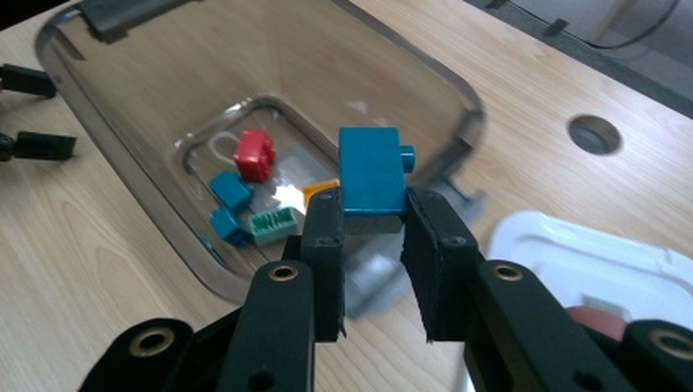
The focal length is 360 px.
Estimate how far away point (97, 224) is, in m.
0.29
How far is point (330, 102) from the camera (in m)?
0.30
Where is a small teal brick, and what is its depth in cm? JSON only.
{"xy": [273, 224], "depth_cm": 26.0}
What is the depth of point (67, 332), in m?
0.25
